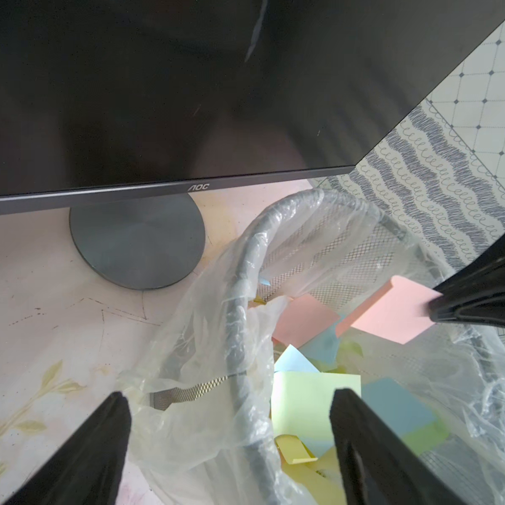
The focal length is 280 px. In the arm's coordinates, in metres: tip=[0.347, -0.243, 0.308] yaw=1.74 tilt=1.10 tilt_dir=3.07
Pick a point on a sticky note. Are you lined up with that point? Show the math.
Sticky note: pixel (392, 316)
Spot straight below the gripper: (123, 433)
Error right in the image ≈ 0.138 m
Error up in the image ≈ 0.059 m
Image right, in the arm's axes = (cos(yaw), sin(yaw)) = (cos(1.74), sin(1.74)) = (-0.168, 0.986)
Image up, in the arm's axes = (-sin(yaw), cos(yaw)) = (-0.986, -0.168)
Move = error right × image right + error up × image up = 0.138 × (-0.168, 0.986) + 0.059 × (-0.986, -0.168) = (-0.081, 0.126) m
New position = tip + move = (0.347, -0.243) + (-0.081, 0.126) = (0.266, -0.117) m
Distance to move = √((-0.081)² + 0.126²) = 0.150 m
Lined up (within 0.02 m)? 0.150 ≥ 0.02, so no
